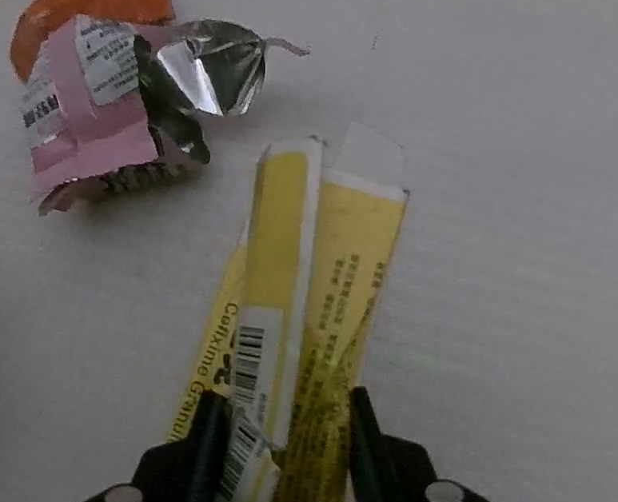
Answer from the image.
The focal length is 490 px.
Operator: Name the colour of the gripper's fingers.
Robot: The gripper's fingers are black.
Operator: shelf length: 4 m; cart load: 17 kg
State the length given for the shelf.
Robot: 4 m
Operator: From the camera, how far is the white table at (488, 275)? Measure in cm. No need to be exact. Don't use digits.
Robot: Twenty-one centimetres.
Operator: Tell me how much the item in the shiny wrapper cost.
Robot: I can't tell its price from the photo.
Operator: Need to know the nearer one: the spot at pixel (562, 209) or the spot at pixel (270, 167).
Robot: The spot at pixel (270, 167).
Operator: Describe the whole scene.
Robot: A black two-fingered gripper reaches in from the bottom edge, around a crumpled, opened yellow and white carton with printed text and barcodes. At the upper left lie a crumpled pink and silver wrapper and part of an orange object. Everything is on a plain, pale surface in dim light.
